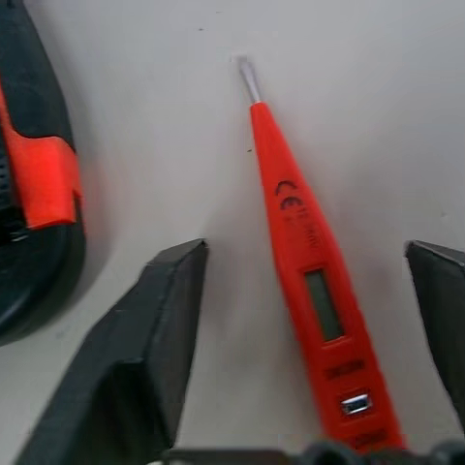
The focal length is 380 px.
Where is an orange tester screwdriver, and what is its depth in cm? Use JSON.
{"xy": [307, 266], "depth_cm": 9.6}
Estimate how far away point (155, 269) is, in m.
0.082
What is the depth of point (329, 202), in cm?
10.8
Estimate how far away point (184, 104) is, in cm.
11.1
